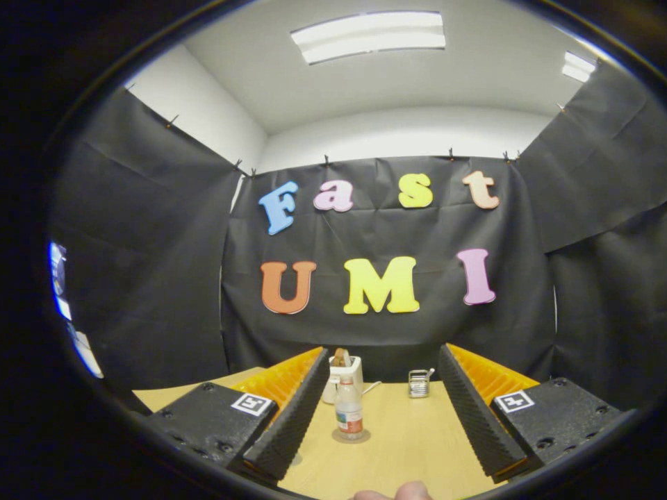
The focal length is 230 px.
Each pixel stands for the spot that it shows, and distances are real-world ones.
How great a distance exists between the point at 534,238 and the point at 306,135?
8.908 feet

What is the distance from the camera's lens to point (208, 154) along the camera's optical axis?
1.41m

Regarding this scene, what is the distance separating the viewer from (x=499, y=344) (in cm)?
73.5

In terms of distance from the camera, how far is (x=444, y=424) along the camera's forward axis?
36.0cm

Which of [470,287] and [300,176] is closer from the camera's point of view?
[470,287]

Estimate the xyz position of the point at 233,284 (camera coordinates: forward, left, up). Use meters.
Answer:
(1.328, 0.638, -0.235)

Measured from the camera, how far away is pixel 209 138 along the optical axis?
6.795 ft

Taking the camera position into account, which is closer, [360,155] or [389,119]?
[360,155]

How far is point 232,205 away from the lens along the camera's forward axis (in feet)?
5.40

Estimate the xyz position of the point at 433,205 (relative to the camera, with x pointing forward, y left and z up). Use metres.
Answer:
(1.121, -0.529, 0.280)

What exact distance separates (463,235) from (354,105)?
2465mm

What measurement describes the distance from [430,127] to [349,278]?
6.328ft

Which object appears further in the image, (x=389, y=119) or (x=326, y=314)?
(x=389, y=119)

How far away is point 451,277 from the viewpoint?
36.55 inches

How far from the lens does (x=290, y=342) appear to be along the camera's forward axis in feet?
3.48

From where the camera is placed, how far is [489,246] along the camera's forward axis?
91.5cm

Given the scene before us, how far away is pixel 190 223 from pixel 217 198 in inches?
13.47

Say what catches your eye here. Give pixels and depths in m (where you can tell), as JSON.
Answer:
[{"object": "white toaster", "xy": [345, 373]}, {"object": "red-and-white label", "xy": [349, 419], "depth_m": 0.364}, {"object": "small shiny metal holder", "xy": [420, 383], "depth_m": 0.594}, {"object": "pale wooden desk", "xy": [410, 444]}]
